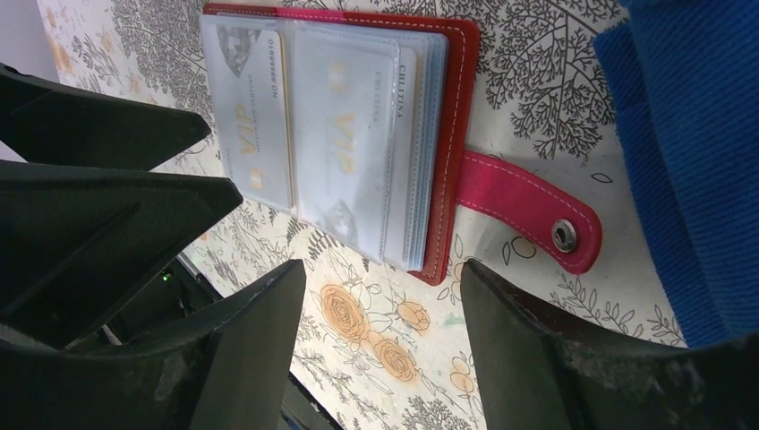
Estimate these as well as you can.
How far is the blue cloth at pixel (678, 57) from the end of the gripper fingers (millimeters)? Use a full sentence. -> The separation between the fingertips and the blue cloth at pixel (678, 57) measures 107 mm.
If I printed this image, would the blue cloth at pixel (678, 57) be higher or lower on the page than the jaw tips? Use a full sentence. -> In the image, the blue cloth at pixel (678, 57) appears higher than the jaw tips.
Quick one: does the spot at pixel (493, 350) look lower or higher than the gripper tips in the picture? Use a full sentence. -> The spot at pixel (493, 350) is lower in the picture.
